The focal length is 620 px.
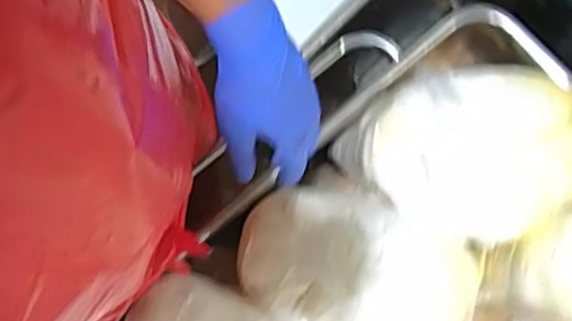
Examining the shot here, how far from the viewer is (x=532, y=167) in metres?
0.690

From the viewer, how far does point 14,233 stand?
0.875 ft

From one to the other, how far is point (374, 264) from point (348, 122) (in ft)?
0.709

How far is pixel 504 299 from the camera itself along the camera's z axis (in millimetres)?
667

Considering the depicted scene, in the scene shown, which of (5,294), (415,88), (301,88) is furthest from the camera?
(415,88)

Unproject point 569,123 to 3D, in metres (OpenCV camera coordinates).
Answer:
(0.299, -0.038, 0.680)

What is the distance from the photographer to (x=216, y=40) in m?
0.446

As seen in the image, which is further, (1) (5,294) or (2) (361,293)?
(2) (361,293)

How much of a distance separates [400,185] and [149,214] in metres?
0.361

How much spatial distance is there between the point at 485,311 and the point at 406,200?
0.474ft

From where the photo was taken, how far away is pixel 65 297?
0.327 m

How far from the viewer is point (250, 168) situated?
1.718ft

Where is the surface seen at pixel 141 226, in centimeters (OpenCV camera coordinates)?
(-8.9, 4.1, 37.2)

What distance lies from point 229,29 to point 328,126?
343 millimetres

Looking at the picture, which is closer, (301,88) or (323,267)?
(301,88)

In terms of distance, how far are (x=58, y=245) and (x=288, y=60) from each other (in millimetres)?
245

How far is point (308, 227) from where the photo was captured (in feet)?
2.113

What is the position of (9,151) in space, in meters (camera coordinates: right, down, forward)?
(-0.107, -0.003, 0.235)

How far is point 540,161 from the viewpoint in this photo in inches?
27.06

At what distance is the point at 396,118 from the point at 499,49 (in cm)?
23.4

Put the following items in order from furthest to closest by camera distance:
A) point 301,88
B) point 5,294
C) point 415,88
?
1. point 415,88
2. point 301,88
3. point 5,294

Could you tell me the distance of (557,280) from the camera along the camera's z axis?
0.645 m
